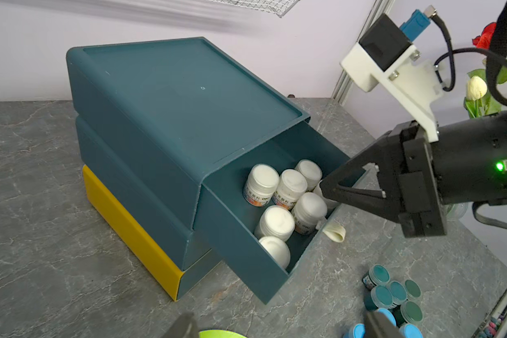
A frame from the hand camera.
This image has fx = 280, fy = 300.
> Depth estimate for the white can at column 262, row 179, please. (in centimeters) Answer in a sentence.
Relative to the camera, the white can at column 262, row 179 sits at a depth of 30.5 centimeters.
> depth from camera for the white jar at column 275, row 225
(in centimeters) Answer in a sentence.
The white jar at column 275, row 225 appears at a camera distance of 27.5 centimeters.
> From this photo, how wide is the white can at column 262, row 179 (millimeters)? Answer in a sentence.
The span of the white can at column 262, row 179 from edge to edge is 33 millimeters.
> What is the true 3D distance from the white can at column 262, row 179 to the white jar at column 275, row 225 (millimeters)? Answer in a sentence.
The straight-line distance between the white can at column 262, row 179 and the white jar at column 275, row 225 is 54 millimeters.
